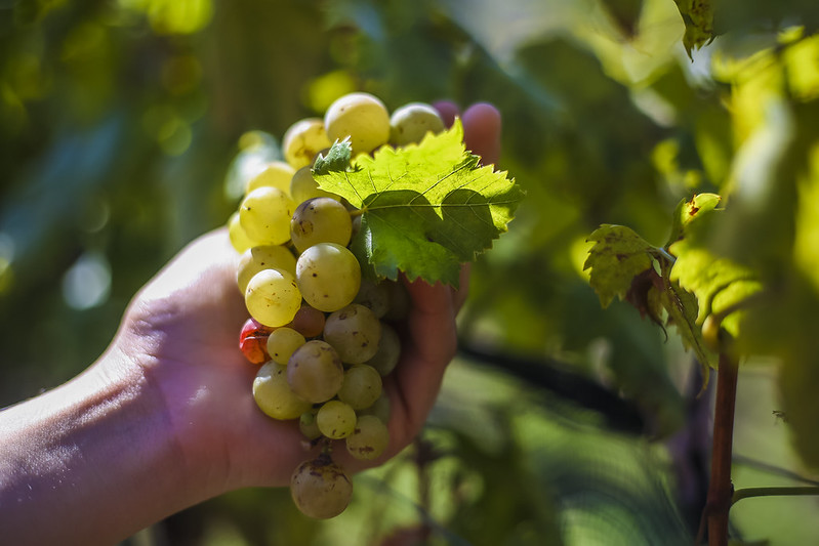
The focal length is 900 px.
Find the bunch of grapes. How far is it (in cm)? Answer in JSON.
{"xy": [321, 296], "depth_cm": 24.9}
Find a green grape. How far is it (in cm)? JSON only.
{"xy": [328, 276], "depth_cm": 24.5}
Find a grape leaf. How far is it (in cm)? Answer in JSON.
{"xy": [424, 206], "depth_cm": 25.4}
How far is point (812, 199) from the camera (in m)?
0.182
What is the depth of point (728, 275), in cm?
21.2
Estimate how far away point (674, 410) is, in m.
0.373
